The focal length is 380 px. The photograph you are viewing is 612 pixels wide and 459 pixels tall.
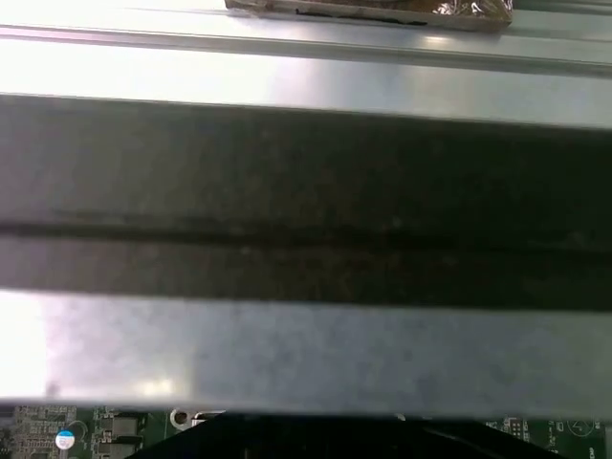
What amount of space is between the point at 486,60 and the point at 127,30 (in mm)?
201

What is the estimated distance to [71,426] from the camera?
159mm

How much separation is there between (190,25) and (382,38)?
107 mm

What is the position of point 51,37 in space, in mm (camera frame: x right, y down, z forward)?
(-139, -108, 207)

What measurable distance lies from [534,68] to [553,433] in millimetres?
190

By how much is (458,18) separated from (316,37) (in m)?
0.077

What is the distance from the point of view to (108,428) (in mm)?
161

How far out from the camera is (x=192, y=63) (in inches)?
8.21

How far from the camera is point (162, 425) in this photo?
0.162 metres

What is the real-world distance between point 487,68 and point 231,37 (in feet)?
0.473

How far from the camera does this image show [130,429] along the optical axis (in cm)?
15.8

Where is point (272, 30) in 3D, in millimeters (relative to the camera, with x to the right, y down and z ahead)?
(-18, -114, 210)

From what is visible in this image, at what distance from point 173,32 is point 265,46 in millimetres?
51

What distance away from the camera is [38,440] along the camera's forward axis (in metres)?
0.160

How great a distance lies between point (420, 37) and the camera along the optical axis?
0.693 feet

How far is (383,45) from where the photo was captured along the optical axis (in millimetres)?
210

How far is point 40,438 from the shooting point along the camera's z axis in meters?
0.160

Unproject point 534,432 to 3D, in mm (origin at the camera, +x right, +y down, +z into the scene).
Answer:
(104, 90, 169)
